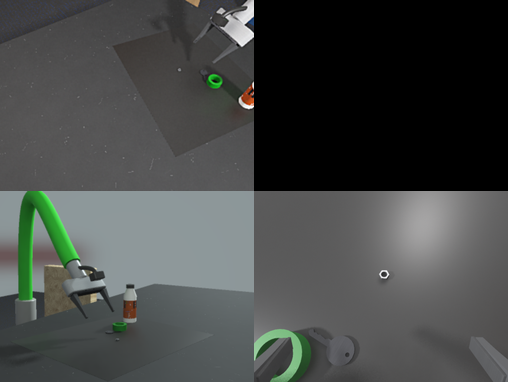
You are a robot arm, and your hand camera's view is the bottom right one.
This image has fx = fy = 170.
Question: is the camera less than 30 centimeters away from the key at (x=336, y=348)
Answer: yes

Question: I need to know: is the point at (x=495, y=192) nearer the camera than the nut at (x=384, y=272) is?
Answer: no

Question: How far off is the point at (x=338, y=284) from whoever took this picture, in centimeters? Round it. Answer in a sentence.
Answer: The distance from the camera to the point at (x=338, y=284) is 19 centimeters.

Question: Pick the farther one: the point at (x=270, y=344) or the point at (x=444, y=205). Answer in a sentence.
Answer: As for the point at (x=270, y=344) and the point at (x=444, y=205), the farther away is the point at (x=444, y=205).

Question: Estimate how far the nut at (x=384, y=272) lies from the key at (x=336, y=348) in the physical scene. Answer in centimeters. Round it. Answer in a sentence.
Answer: The actual distance between the key at (x=336, y=348) and the nut at (x=384, y=272) is close to 9 centimeters.

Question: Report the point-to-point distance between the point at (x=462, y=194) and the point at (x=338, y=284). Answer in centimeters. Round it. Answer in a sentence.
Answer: In the real scene, the point at (x=462, y=194) and the point at (x=338, y=284) are separated by 21 centimeters, point to point.

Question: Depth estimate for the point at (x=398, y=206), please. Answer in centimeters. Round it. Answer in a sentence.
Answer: The range from the camera to the point at (x=398, y=206) is 23 centimeters.

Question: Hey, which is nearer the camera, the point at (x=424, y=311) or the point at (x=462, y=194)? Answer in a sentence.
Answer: Out of the point at (x=424, y=311) and the point at (x=462, y=194), closest to the camera is the point at (x=424, y=311).

